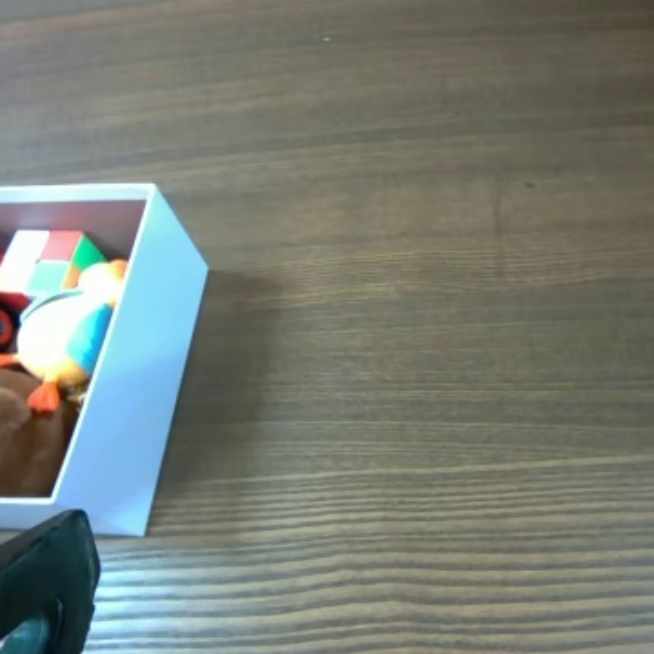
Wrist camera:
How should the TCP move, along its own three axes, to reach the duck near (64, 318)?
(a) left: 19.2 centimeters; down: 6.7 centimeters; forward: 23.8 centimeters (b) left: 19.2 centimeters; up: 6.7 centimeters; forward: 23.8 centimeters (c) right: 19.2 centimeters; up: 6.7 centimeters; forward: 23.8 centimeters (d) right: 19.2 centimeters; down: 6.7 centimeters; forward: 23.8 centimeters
a
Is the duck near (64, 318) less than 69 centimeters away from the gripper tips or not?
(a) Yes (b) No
a
